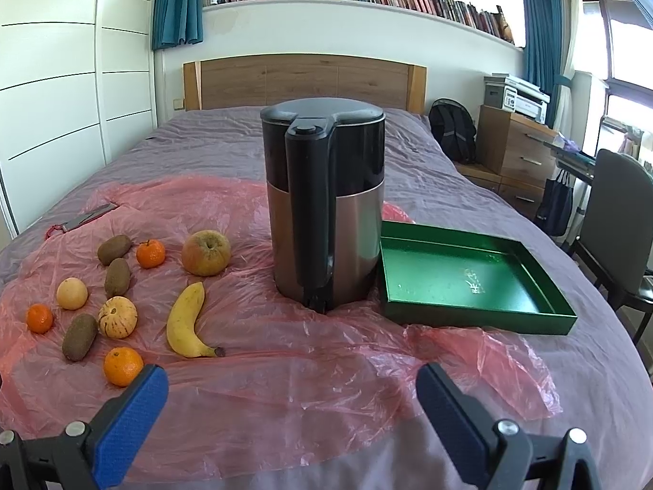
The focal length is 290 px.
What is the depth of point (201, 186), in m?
0.63
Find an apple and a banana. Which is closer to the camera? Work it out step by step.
Apple: at (206, 251), depth ≈ 39.6 cm
Banana: at (187, 321), depth ≈ 31.6 cm
Compare the depths: 31.6 < 39.6
Closer to the camera: banana
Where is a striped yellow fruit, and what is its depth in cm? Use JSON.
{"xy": [118, 317], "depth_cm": 30.9}
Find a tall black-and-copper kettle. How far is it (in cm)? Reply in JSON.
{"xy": [325, 212], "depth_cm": 22.7}
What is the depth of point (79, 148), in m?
1.04
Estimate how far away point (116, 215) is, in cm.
55.2
